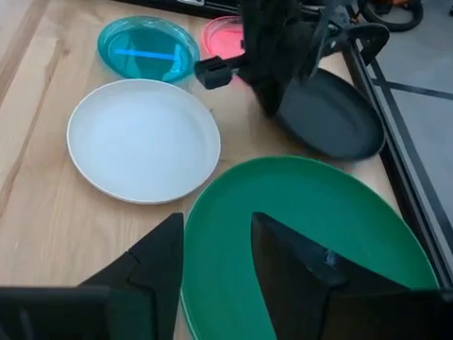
The approach depth from the fingertips to the plate at 334,115 is about three hundred seventy-seven millimetres.
The TCP must translate sideways to align with the plate at 334,115, by two hundred nineteen millimetres to the right.
